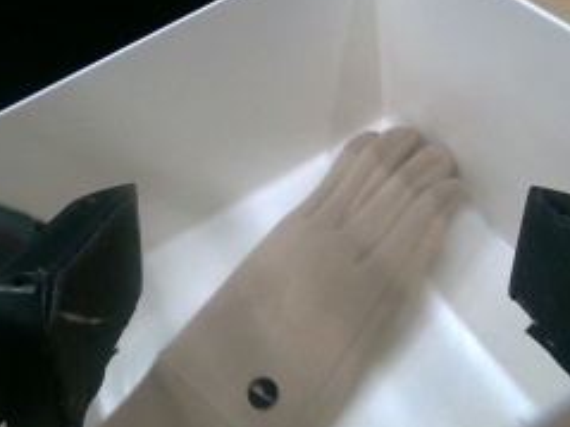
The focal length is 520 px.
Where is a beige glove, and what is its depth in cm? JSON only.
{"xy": [239, 397], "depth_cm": 25.1}
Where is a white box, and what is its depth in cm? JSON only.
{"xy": [373, 39], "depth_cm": 30.4}
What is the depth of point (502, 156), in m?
0.25
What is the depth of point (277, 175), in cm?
34.7
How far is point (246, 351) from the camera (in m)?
0.26
